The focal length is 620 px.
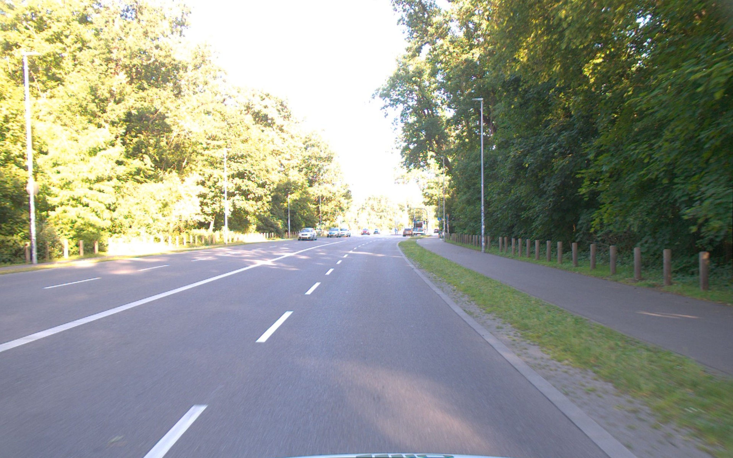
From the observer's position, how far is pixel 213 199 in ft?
200

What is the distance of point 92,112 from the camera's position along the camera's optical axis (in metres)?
39.9

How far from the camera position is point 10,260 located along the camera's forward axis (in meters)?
26.5

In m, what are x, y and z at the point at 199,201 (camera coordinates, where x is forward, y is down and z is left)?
(60.52, -2.20, 16.94)

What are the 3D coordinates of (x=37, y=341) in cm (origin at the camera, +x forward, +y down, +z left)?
(818, 147, 444)

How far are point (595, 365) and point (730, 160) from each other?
24.4 ft

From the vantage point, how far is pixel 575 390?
6008 millimetres

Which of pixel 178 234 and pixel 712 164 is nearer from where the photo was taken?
pixel 712 164

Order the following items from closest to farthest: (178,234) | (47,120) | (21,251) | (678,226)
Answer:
(678,226)
(21,251)
(47,120)
(178,234)

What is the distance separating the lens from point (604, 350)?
7.44 m

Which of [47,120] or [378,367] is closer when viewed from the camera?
[378,367]

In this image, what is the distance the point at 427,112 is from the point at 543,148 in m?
46.1

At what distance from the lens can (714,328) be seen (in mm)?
9326

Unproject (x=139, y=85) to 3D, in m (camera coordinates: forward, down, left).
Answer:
(43.54, -9.42, 16.45)

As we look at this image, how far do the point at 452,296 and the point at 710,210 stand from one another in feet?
19.4

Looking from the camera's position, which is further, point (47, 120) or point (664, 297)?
point (47, 120)

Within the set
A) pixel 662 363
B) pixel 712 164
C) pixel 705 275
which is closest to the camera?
pixel 662 363

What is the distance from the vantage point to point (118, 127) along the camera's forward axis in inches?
1858

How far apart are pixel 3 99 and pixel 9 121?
96 centimetres

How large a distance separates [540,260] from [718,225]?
16.4 meters

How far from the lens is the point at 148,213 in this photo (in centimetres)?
4594

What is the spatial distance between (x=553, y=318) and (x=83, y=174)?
98.7 ft

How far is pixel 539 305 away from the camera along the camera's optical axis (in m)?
12.2
